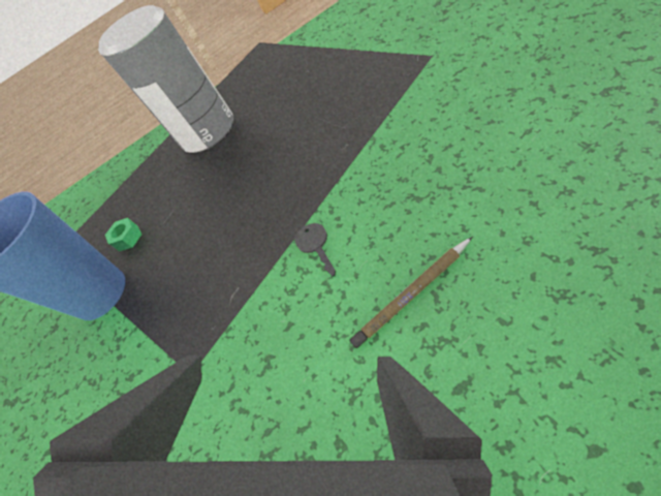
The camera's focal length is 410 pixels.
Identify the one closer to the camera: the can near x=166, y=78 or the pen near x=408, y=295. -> The pen is closer.
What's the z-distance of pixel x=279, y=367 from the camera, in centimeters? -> The depth is 26.2 centimeters.
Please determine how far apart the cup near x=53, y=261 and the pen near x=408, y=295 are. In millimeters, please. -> ~251 millimeters
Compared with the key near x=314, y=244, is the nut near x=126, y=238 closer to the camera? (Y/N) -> N
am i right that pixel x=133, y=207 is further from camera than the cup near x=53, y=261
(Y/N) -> Y
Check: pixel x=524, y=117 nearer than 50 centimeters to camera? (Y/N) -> Y
